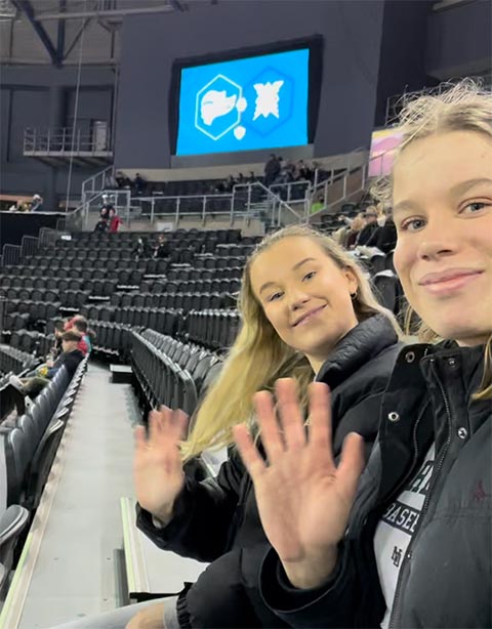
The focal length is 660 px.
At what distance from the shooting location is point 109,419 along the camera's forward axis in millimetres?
3758

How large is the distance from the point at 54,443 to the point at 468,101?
5.78 ft

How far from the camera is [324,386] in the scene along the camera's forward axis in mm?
655

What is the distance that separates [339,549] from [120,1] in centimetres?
1428

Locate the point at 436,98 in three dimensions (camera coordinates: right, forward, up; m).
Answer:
(0.19, 0.66, 0.22)

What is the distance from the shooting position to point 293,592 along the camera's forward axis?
65 cm

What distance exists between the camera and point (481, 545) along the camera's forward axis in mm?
436

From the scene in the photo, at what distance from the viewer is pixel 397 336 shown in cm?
93

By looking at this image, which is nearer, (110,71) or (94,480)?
(94,480)

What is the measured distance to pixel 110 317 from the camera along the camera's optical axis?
23.9 feet

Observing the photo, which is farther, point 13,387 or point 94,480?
point 13,387

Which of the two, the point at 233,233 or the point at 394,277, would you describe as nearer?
the point at 394,277

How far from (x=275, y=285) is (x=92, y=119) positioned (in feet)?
48.4

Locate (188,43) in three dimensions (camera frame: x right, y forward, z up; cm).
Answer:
(-107, 1216, 502)

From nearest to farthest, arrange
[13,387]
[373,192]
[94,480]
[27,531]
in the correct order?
[373,192], [27,531], [94,480], [13,387]

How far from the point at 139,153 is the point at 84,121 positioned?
2.72 m

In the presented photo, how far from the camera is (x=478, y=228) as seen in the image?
538 mm

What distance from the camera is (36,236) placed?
12039mm

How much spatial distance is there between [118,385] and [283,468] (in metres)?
4.70

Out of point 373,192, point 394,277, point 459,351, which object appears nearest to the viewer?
point 459,351

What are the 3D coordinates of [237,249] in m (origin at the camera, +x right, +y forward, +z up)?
(-0.11, 8.30, 0.82)

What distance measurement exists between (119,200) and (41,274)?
2.39 metres

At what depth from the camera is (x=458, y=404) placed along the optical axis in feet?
1.73
